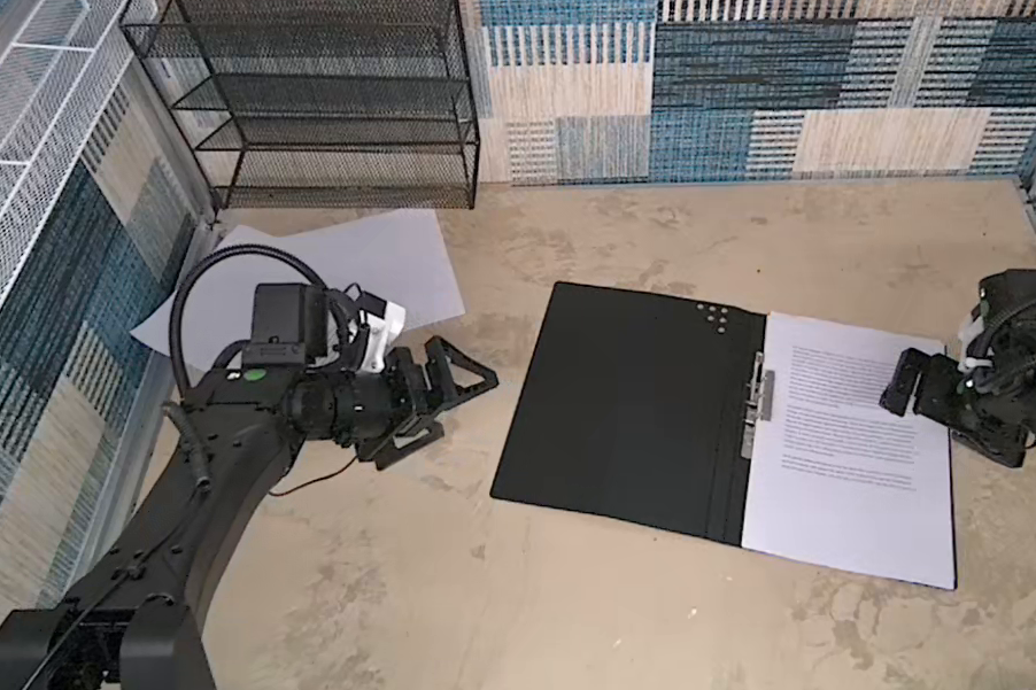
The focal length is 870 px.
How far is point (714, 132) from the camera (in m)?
1.21
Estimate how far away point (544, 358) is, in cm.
105.4
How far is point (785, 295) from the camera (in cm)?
112.2
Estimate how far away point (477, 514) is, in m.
0.93
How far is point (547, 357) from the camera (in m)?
1.06
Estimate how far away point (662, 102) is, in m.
1.17
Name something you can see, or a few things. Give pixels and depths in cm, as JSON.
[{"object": "black wire mesh shelf", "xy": [294, 92], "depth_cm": 113.8}]
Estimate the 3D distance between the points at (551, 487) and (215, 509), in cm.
47.8
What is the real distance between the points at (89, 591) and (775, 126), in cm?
98.9
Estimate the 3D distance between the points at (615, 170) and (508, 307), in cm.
27.7
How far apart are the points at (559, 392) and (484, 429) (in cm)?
9.8
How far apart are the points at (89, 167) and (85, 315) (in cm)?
17.0
